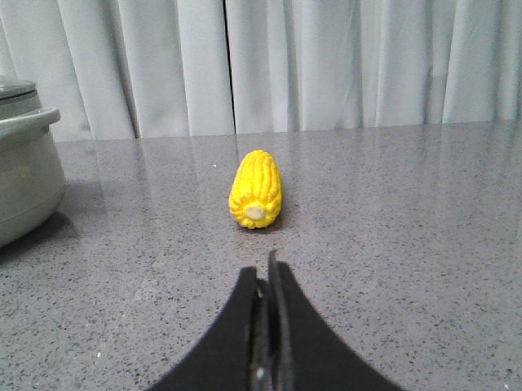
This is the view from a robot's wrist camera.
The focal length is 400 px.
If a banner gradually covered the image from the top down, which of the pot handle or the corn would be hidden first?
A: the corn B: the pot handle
B

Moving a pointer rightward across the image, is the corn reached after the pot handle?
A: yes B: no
A

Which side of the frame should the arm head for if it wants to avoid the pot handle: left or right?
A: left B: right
B

